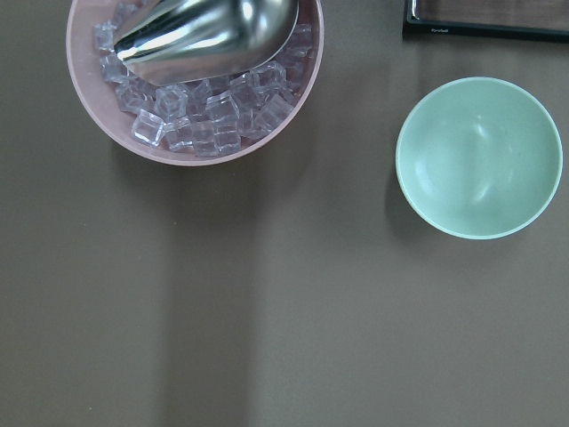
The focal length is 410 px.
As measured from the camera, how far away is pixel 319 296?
0.40 metres

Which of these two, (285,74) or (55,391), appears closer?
(285,74)

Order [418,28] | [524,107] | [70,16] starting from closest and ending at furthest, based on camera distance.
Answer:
1. [70,16]
2. [524,107]
3. [418,28]

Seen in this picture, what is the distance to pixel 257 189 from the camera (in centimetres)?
40.9

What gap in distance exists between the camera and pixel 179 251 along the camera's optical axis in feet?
1.35

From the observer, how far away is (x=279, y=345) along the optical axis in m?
0.40

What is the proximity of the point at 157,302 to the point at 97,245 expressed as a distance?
84 mm

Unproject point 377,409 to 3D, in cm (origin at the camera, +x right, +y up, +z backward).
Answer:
(8.9, -19.1, -39.7)

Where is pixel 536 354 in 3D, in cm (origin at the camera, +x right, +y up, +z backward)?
(24.0, -13.6, -39.1)

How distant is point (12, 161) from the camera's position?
1.381 ft

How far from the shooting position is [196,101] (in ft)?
1.16

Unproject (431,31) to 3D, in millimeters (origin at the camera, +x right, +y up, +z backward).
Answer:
(143, 177, -403)

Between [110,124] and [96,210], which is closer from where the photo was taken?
[110,124]

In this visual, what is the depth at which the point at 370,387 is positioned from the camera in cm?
39.8

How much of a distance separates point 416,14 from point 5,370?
0.54 meters

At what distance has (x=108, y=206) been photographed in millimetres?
415

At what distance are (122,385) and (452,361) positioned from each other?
325 millimetres

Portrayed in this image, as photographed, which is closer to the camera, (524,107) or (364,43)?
(524,107)

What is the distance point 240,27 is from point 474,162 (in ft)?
0.81

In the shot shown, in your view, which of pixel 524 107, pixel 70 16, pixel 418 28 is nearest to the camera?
pixel 70 16

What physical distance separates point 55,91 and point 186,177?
163 millimetres

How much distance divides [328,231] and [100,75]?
0.25 m

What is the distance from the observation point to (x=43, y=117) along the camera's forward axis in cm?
42.1
